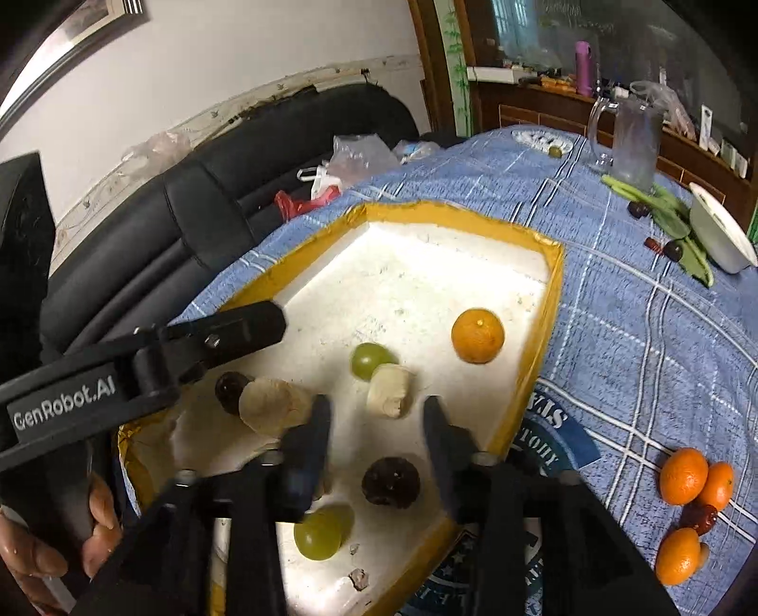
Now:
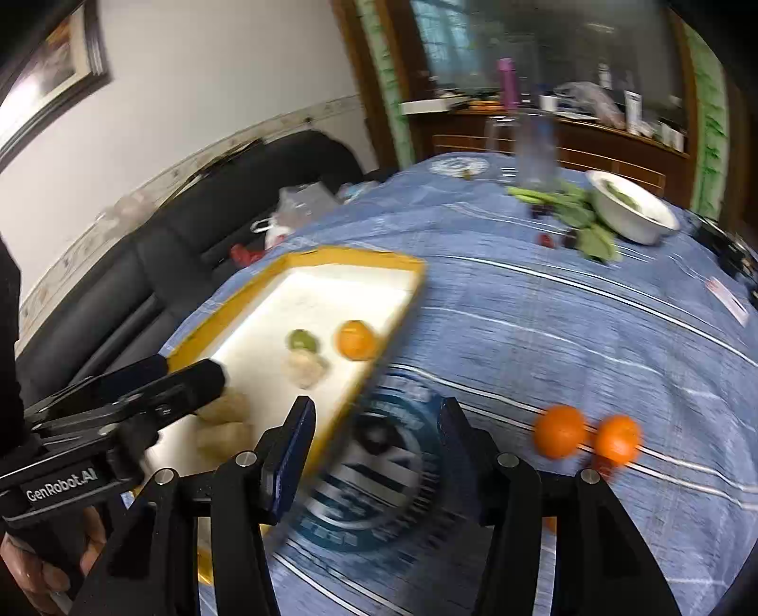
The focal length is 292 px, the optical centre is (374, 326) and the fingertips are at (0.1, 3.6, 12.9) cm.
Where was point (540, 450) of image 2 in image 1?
[664, 495]
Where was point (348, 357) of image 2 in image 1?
[469, 357]
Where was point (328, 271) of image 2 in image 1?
[421, 233]
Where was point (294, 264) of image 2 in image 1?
[374, 218]
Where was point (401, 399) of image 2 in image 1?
[532, 422]
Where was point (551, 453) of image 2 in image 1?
[674, 499]
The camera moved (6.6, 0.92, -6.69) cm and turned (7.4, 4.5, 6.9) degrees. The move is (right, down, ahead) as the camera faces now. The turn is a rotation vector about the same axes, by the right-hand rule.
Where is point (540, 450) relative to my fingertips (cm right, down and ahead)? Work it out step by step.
In image 1: (664, 495)
Lens distortion: too large to triangulate
Estimated depth ≈ 14.5 cm
Right of the camera ≈ 10.1 cm
Down from the camera ≈ 7.6 cm
Offset = (right, down, depth) - fingertips = (10.1, 7.6, 14.5) - (0.1, 3.6, 12.9) = (10.0, 4.0, 1.6) cm
Between the fingers? no
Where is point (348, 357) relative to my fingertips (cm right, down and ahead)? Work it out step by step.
In image 1: (469, 357)
Lens distortion: small
With the camera's turn undone = (469, 357) rotated by (-7.4, -4.5, -6.9) degrees = (451, 384)
Disparity in x = 451 - 348 = 103 px
Pixels from centre = 451 - 374 = 77 px
Depth = (focal length · move right - pixels from centre · move ahead) / disparity = (292 · 6.6 - 77 · (-6.69)) / 103 = (1927.2 - (-515.13)) / 103 = 2442.33 / 103 = 23.7 cm
Right of the camera = (x - centre x) · depth / focal length = (348 - 374) · 23.7 / 292 = -2.1 cm
Down from the camera = (y - centre y) · depth / focal length = (357 - 326) · 23.7 / 292 = 2.5 cm
Offset = (right, down, depth) - fingertips = (-2.1, 2.5, 23.7) - (0.1, 3.6, 12.9) = (-2.2, -1.1, 10.8) cm
Between the fingers? no
